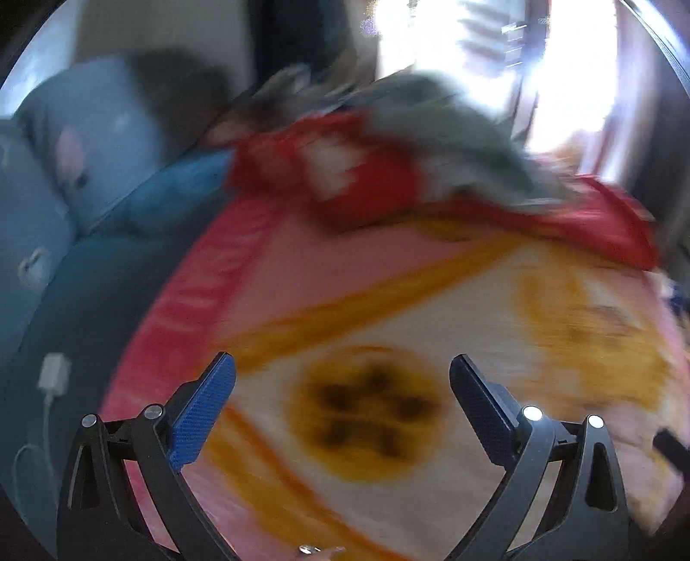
sensor-to-spot at x=253, y=263 distance: 20.6 centimeters
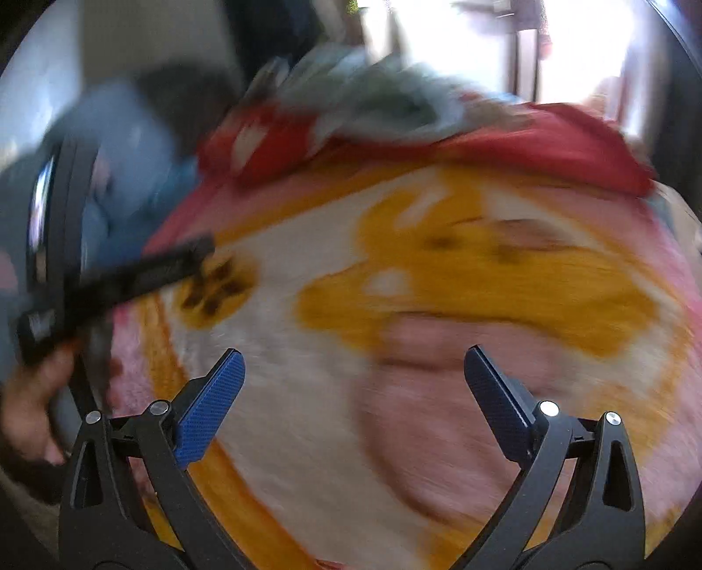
sensor-to-spot at x=518, y=208 distance: 25.0 centimeters
